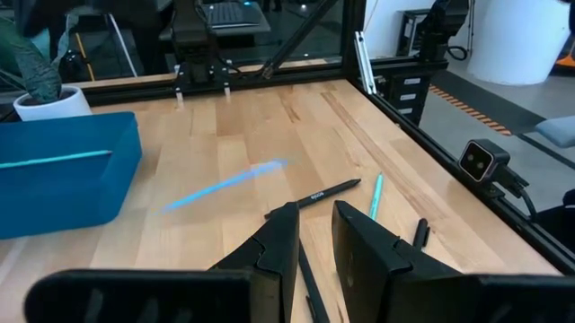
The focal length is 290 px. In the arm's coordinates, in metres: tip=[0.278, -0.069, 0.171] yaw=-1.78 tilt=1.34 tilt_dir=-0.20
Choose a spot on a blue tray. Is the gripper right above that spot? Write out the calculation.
Blue tray: at (65, 194)
Going straight down, the gripper lands: below the picture
Gap right in the picture ≈ -0.258 m
Gap up in the picture ≈ 0.160 m
Picture right, in the arm's axes = (cos(yaw), sin(yaw)) = (cos(-1.78), sin(-1.78)) = (-0.208, -0.978)
Picture up, in the arm's axes = (-sin(yaw), cos(yaw)) = (0.978, -0.208)
Move = gap right · picture right + gap up · picture up = -0.258 · (-0.208, -0.978) + 0.160 · (0.978, -0.208) = (0.210, 0.219) m
Target = tip + move = (0.278, -0.069) + (0.210, 0.219) = (0.488, 0.150) m
Length of the move = √(0.210² + 0.219²) = 0.303 m
Lined up (within 0.02 m)? 0.303 ≥ 0.02, so no
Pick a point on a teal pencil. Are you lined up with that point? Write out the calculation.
Teal pencil: at (380, 176)
Going straight down, the gripper lands: below the picture
Gap right in the picture ≈ 0.113 m
Gap up in the picture ≈ 0.257 m
Picture right, in the arm's axes = (cos(yaw), sin(yaw)) = (cos(-1.78), sin(-1.78)) = (-0.208, -0.978)
Picture up, in the arm's axes = (-sin(yaw), cos(yaw)) = (0.978, -0.208)
Move = gap right · picture right + gap up · picture up = 0.113 · (-0.208, -0.978) + 0.257 · (0.978, -0.208) = (0.228, -0.164) m
Target = tip + move = (0.278, -0.069) + (0.228, -0.164) = (0.506, -0.233) m
Length of the move = √(0.228² + (-0.164)²) = 0.281 m
Lined up (within 0.02 m)? 0.281 ≥ 0.02, so no
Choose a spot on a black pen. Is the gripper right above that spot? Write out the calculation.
Black pen: at (422, 231)
Going straight down, the gripper lands: below the picture
Gap right in the picture ≈ 0.134 m
Gap up in the picture ≈ 0.150 m
Picture right, in the arm's axes = (cos(yaw), sin(yaw)) = (cos(-1.78), sin(-1.78)) = (-0.208, -0.978)
Picture up, in the arm's axes = (-sin(yaw), cos(yaw)) = (0.978, -0.208)
Move = gap right · picture right + gap up · picture up = 0.134 · (-0.208, -0.978) + 0.150 · (0.978, -0.208) = (0.119, -0.162) m
Target = tip + move = (0.278, -0.069) + (0.119, -0.162) = (0.397, -0.231) m
Length of the move = √(0.119² + (-0.162)²) = 0.201 m
Lined up (within 0.02 m)? 0.201 ≥ 0.02, so no
